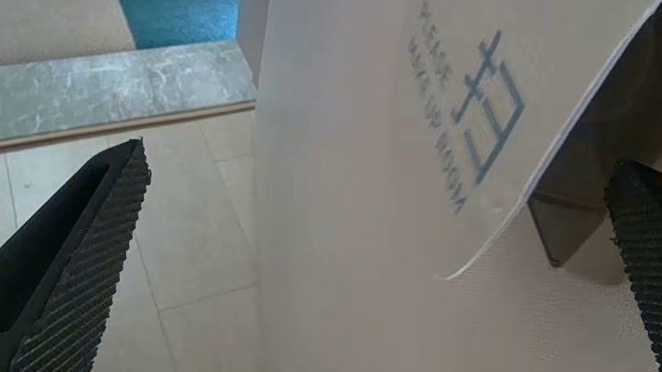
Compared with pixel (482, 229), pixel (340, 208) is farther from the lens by 35.9 centimetres.
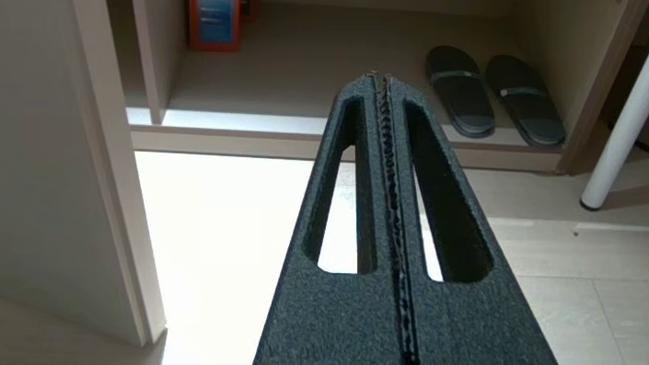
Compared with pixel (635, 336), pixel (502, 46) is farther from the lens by 41.8 centimetres.
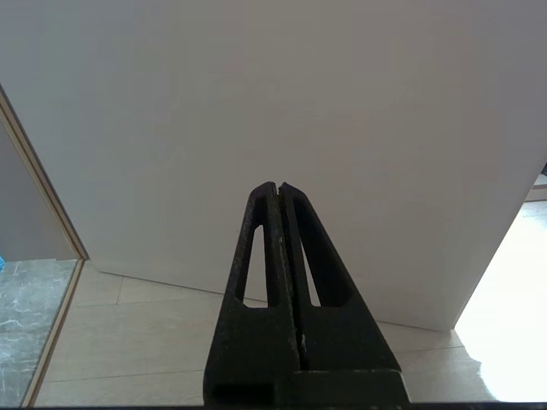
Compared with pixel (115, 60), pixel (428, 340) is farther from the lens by 28.0 centimetres.
